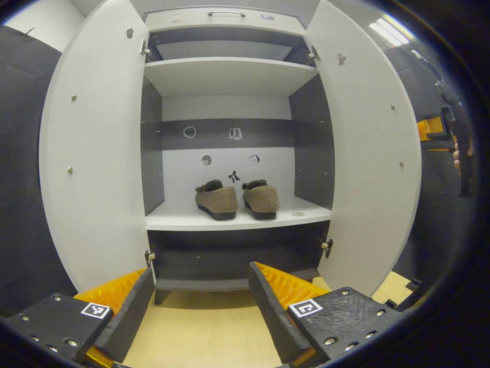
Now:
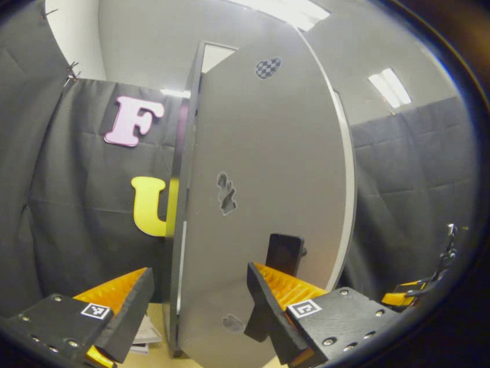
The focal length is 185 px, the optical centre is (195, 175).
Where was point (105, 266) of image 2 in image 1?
hidden
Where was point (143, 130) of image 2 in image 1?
hidden
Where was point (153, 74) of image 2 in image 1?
hidden
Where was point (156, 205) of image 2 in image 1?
hidden
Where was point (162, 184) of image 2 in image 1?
hidden
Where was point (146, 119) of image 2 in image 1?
hidden
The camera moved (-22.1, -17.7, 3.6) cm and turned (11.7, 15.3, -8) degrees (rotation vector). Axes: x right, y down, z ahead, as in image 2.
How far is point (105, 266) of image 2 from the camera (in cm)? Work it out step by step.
Match in image 1: hidden, so can't triangulate
Depth ≈ 73.6 cm
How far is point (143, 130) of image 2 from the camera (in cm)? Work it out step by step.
Match in image 1: hidden, so can't triangulate
Depth ≈ 97.2 cm
